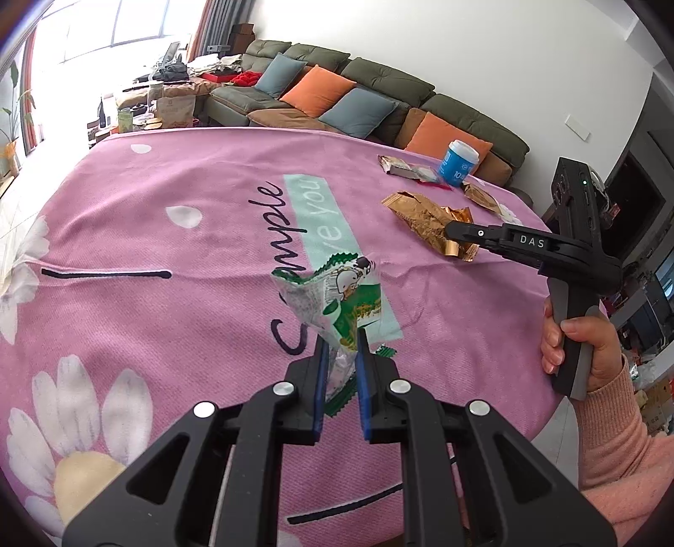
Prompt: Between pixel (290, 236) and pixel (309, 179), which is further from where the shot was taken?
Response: pixel (309, 179)

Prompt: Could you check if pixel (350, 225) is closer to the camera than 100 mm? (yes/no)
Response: No

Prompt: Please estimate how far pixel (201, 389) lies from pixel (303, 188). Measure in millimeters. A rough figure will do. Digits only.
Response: 187

